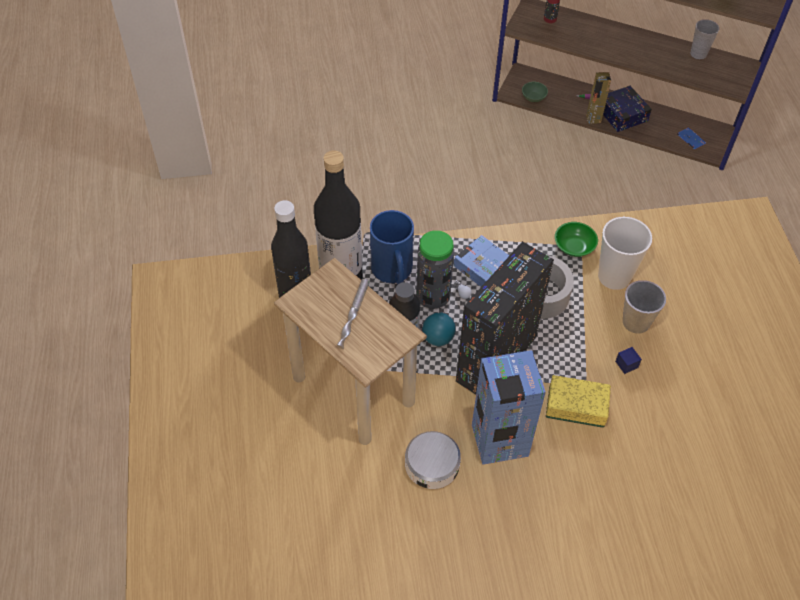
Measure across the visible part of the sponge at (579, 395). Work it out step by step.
Actual size: about 6.9 cm
Edge pixels: (575, 422), (582, 380)
Size in pixels = sqrt((582 - 575)^2 + (422 - 380)^2) = 43 px
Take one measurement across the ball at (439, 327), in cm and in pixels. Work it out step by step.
Actual size: about 5.4 cm
Edge pixels: (439, 312), (439, 345)
Size in pixels = 345 - 312 = 33 px
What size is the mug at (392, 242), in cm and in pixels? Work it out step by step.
Actual size: about 12.6 cm
Edge pixels: (392, 210), (392, 282)
Size in pixels = 282 - 210 = 72 px
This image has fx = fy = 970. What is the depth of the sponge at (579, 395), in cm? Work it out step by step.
Distance = focal length * actual size / size in pixels = 970 * 6.9 / 43 = 155.7 cm
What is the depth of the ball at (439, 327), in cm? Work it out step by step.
Distance = focal length * actual size / size in pixels = 970 * 5.4 / 33 = 158.7 cm
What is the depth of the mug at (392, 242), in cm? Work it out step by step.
Distance = focal length * actual size / size in pixels = 970 * 12.6 / 72 = 169.8 cm
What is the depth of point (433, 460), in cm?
146.7
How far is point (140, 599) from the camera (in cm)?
137.5
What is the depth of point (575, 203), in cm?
306.1
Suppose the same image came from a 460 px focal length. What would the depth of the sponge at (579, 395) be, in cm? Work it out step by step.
Distance = focal length * actual size / size in pixels = 460 * 6.9 / 43 = 73.8 cm
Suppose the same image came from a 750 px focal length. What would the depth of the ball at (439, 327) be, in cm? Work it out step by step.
Distance = focal length * actual size / size in pixels = 750 * 5.4 / 33 = 122.7 cm
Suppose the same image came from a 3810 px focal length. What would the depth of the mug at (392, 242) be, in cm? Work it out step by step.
Distance = focal length * actual size / size in pixels = 3810 * 12.6 / 72 = 666.8 cm
